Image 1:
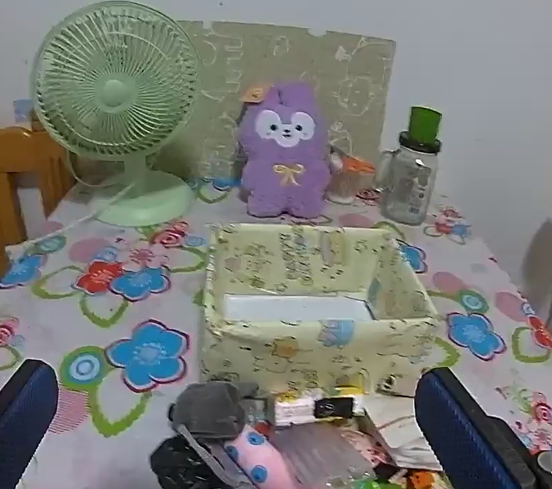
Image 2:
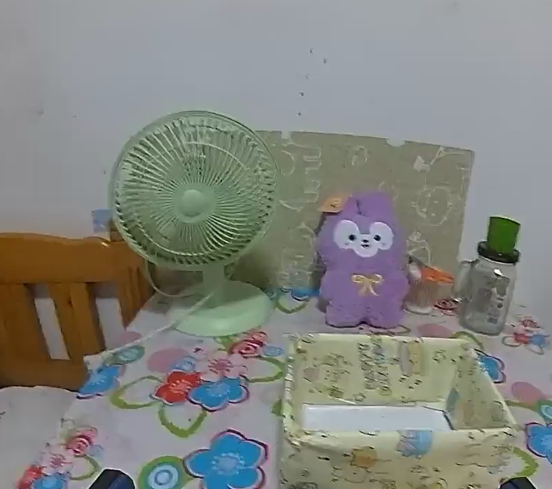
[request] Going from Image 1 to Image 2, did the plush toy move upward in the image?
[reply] No
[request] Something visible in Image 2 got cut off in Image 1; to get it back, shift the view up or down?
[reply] Up
